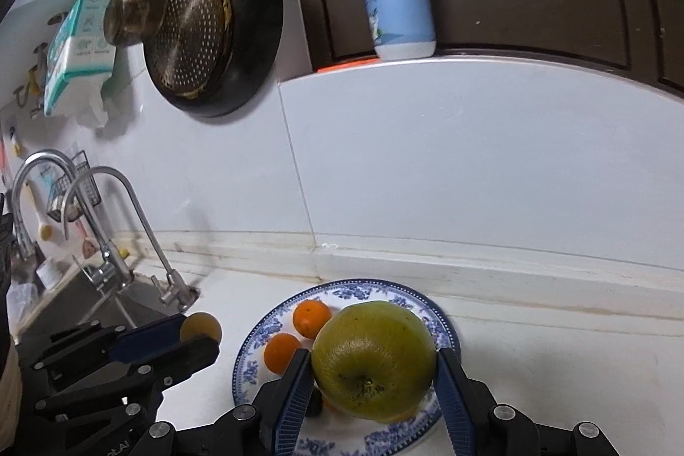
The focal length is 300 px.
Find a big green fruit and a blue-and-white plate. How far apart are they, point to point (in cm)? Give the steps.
Big green fruit: at (373, 355), depth ~ 10.1 cm
Blue-and-white plate: at (332, 439), depth ~ 20.7 cm
Offset in the image plane ~ 10.5 cm
Depth offset = 20.7 - 10.1 = 10.6 cm
Straight-line distance = sqrt(offset in the image plane**2 + depth offset**2) = sqrt(10.5**2 + 10.6**2) = 14.9 cm
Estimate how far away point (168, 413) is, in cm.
23.6
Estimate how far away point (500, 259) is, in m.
0.294
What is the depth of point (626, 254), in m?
0.234
